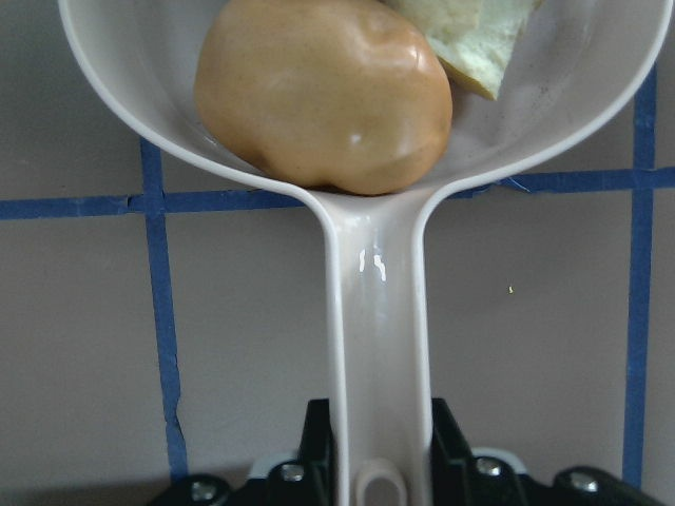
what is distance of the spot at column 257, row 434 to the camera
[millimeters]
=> 258 millimeters.
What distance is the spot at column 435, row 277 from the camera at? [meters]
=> 0.245 meters.
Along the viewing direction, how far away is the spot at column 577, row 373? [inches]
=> 9.7 inches.
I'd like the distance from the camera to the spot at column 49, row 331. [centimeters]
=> 25.7 centimeters.
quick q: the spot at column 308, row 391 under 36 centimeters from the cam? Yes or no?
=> Yes.
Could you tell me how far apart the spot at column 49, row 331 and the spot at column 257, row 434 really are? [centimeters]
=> 12.2 centimeters.
